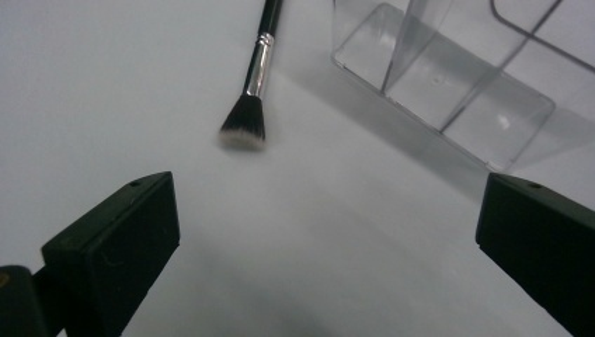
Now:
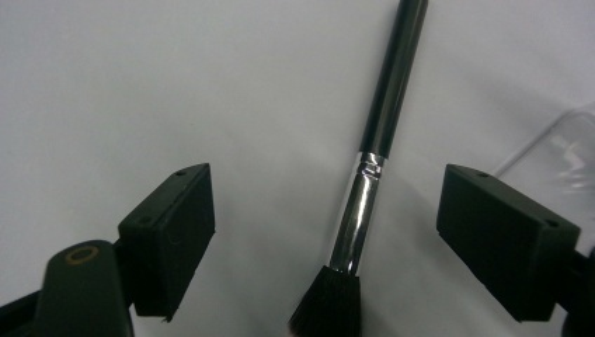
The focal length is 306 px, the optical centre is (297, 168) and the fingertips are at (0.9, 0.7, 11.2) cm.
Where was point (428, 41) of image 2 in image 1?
out of view
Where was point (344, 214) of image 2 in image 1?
[251, 65]
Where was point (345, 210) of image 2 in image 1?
[252, 63]
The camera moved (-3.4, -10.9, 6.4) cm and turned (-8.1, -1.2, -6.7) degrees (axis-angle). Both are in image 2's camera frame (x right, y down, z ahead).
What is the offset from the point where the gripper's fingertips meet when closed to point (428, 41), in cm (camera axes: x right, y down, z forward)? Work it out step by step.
Match in image 1: out of view, so can't triangulate
Estimated depth ≈ 13.2 cm
Right of the camera = (x − centre x) × depth ÷ focal length = (428 − 297) × 13.2 ÷ 306 = 5.7 cm
Down from the camera = (y − centre y) × depth ÷ focal length = (41 − 168) × 13.2 ÷ 306 = -5.5 cm
Offset = (right, down, depth) − fingertips = (5.7, -5.5, 13.2) − (0.9, 0.7, 11.2) = (4.8, -6.2, 2.0) cm
Would closing now pinch that exact spot? no
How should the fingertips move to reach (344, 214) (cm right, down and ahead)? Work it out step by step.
Match in image 1: (251, 65)
Lens distortion: small
Without the rotation = (251, 65) rotated by (8.1, 1.2, 6.7) degrees = (271, 10)
Shift in y = 10 − 214 = -204 px
Pixels from centre = 10 − 168 = -158 px
Depth = (focal length × move down − pixels from centre × move ahead) ÷ shift = (306 × (-10.9) − (-158) × 6.4) ÷ (-204) = (-3335.4 − (-1011.2)) ÷ (-204) = -2324.2 ÷ (-204) = 11.4 cm
Right of the camera = (x − centre x) × depth ÷ focal length = (344 − 297) × 11.4 ÷ 306 = 1.8 cm
Down from the camera = (y − centre y) × depth ÷ focal length = (214 − 168) × 11.4 ÷ 306 = 1.7 cm
Offset = (right, down, depth) − fingertips = (1.8, 1.7, 11.4) − (0.9, 0.7, 11.2) = (0.9, 1.0, 0.2) cm
Would closing now pinch that exact spot? maybe
